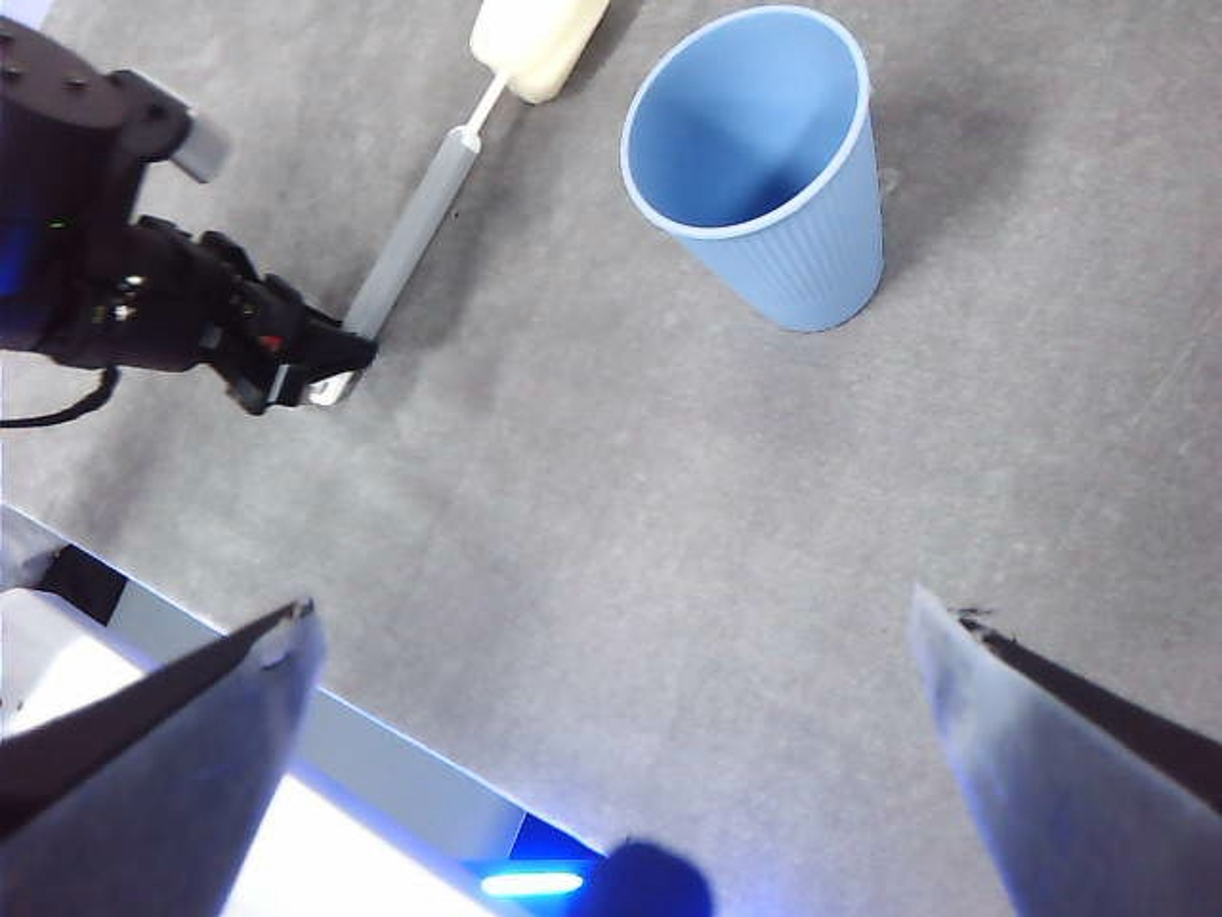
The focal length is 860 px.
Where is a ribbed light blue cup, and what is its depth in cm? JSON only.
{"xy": [749, 142], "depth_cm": 34.4}
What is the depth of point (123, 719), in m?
0.090
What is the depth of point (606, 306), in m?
0.412
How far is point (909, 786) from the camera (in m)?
0.299
